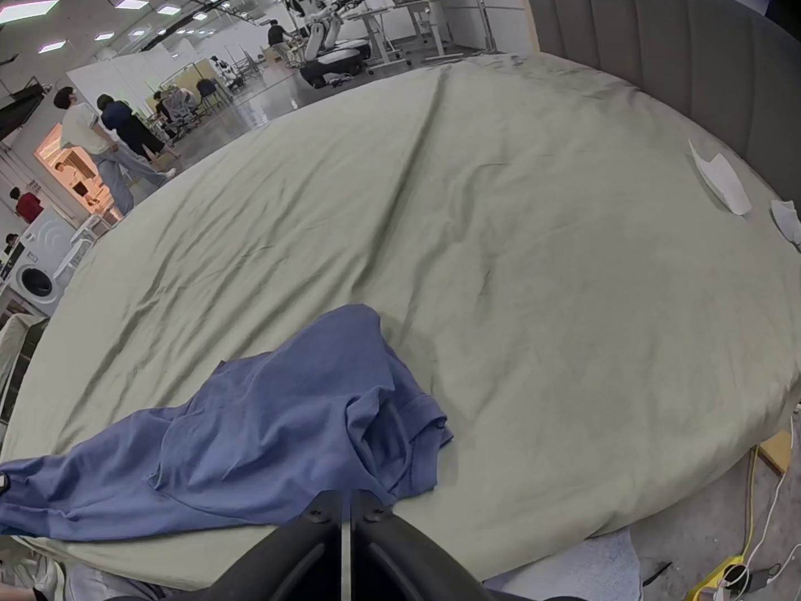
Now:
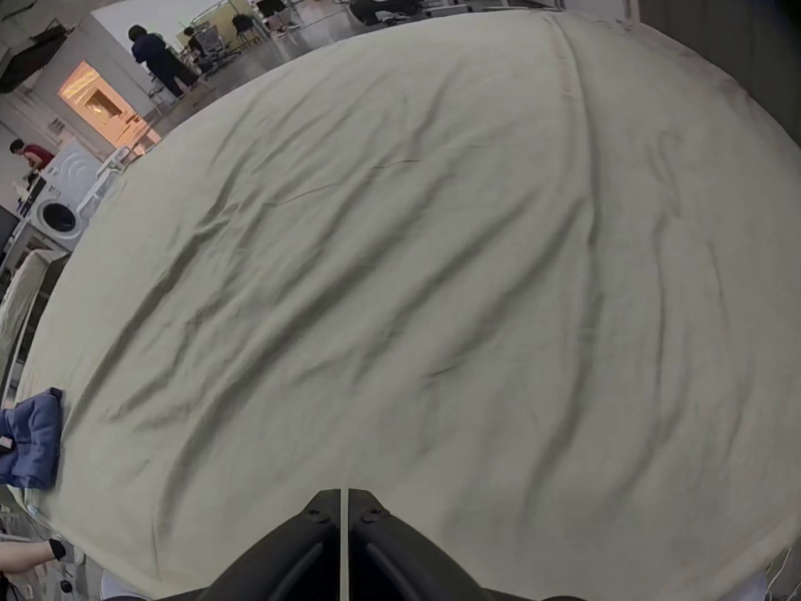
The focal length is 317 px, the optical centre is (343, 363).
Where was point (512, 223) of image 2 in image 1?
[310, 286]
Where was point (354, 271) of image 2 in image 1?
[217, 333]
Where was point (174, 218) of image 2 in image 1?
[126, 296]
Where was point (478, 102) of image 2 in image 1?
[329, 184]
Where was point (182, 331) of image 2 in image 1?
[125, 380]
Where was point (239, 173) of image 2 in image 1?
[169, 261]
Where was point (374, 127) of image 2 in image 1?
[254, 220]
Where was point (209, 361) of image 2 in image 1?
[138, 398]
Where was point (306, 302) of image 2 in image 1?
[191, 355]
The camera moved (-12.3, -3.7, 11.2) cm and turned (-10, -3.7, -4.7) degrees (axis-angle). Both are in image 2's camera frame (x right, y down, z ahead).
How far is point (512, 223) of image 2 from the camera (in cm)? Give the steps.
Match in image 1: (310, 286)
Lens distortion: too large to triangulate
Depth ≈ 18.8 cm
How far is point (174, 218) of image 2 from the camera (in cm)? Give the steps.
Match in image 1: (126, 296)
Lens distortion: too large to triangulate
Depth ≈ 40.2 cm
